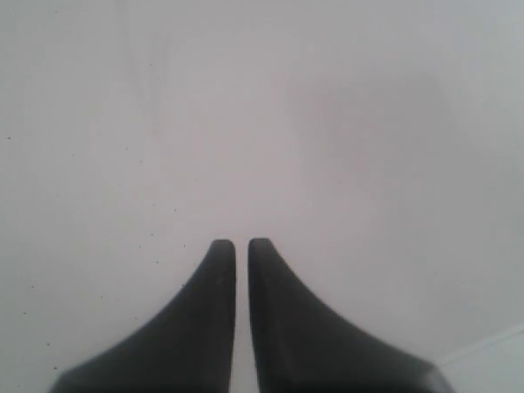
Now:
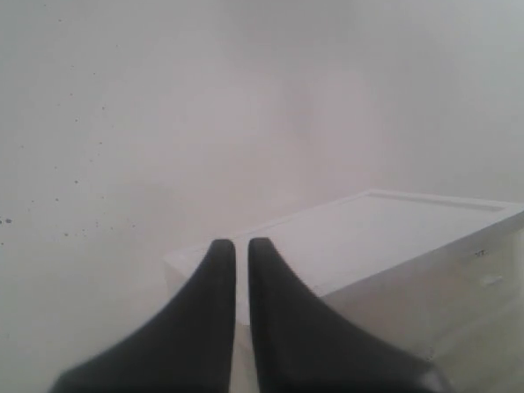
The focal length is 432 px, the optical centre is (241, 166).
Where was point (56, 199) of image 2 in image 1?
hidden
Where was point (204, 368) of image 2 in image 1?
on the gripper
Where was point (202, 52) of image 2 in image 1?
[285, 187]
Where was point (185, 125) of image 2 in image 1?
hidden
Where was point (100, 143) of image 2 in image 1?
hidden
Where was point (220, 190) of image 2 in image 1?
hidden
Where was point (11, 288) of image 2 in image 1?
out of view
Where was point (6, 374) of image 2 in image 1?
out of view
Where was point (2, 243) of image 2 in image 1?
out of view
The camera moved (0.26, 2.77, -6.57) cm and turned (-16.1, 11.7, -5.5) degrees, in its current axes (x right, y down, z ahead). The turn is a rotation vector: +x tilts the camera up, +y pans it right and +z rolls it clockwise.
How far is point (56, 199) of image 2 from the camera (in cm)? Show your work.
In image 1: hidden, so can't triangulate
Depth by eye ≈ 45.5 cm
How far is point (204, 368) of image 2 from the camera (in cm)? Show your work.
In image 1: it moves with the camera, so can't triangulate
Depth by eye ≈ 5.9 cm
